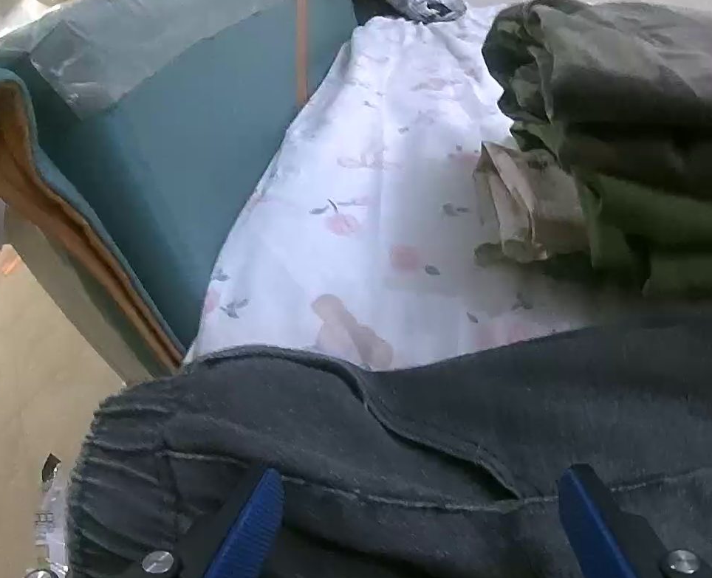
Input: Is the camera more than 40 cm away from the teal cushion near (173, 129)? Reply YES or NO.
Output: NO
Input: Next: the point at (260, 489) or the white floral-print bedsheet near (388, 203), which is closer to the camera?
Output: the point at (260, 489)
Input: What's the camera depth reading for the point at (377, 450) (cm)?
Output: 14.5 cm
Input: What's the depth of the point at (325, 349) in this frame (cm)?
Output: 22.6 cm
Input: Can you see whether the point at (201, 139) or the point at (62, 352) is farther from the camera?
Output: the point at (62, 352)
Input: From this vantage point, how far off is the point at (639, 373) (cm)?
Output: 14.7 cm
Input: What's the depth of the point at (308, 44) in this frame (cm)?
Output: 52.6 cm
